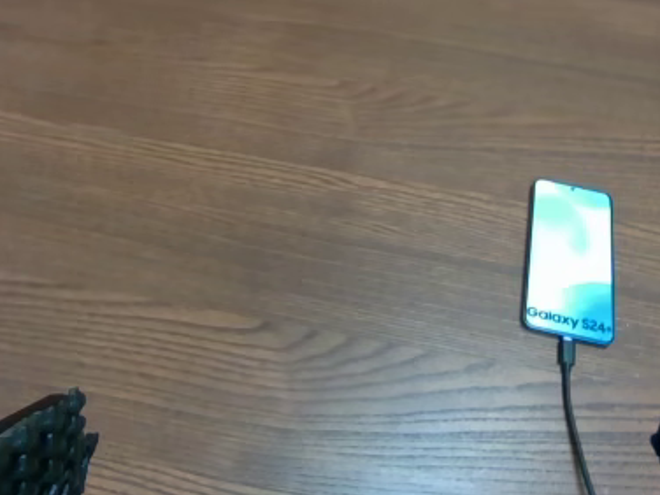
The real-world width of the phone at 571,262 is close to 8 cm.
